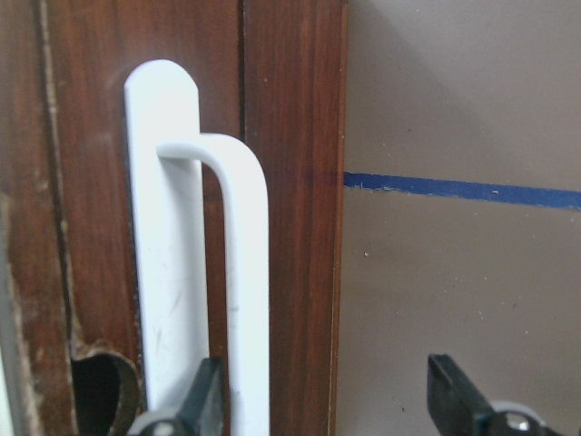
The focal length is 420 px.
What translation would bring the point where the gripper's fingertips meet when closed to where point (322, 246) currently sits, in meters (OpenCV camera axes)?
(0.006, -0.042, 0.092)

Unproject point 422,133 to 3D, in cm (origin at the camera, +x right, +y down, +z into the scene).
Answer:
(7.7, -5.0, 24.8)

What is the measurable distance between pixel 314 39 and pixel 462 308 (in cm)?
17.5

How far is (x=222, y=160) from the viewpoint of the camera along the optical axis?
0.114m

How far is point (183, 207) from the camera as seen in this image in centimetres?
13.5

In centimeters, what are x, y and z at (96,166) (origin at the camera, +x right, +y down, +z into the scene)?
(-5.2, -1.4, 11.3)

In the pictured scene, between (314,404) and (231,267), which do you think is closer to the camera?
(231,267)

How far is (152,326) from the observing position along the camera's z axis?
0.431ft

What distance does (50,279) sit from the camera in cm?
10.4

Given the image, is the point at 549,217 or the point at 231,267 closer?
the point at 231,267

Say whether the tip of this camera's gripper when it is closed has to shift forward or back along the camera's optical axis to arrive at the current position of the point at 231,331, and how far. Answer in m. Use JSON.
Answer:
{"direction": "back", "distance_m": 0.037}

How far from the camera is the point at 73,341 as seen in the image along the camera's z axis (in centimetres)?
11.2

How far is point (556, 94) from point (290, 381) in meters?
0.207

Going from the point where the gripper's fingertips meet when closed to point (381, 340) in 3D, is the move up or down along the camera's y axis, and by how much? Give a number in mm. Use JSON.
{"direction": "down", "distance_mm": 23}

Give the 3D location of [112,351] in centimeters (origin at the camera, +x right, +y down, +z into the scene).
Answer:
(-5.2, 3.8, 12.3)

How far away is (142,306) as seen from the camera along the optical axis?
0.422ft

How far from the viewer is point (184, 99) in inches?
5.18

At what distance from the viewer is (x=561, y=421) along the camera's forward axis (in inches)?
9.33

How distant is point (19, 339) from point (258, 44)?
0.438 ft

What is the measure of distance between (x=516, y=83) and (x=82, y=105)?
21.0 centimetres

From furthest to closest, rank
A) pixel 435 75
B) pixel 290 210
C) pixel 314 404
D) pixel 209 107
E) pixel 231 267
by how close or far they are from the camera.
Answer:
pixel 314 404 → pixel 435 75 → pixel 290 210 → pixel 209 107 → pixel 231 267

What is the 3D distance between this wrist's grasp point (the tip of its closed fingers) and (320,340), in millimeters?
106

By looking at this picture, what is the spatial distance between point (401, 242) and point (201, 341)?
0.155 metres

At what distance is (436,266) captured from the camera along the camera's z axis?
0.256m

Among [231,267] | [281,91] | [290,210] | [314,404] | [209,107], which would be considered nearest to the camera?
[231,267]

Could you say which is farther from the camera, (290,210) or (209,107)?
(290,210)

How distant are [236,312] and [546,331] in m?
0.196
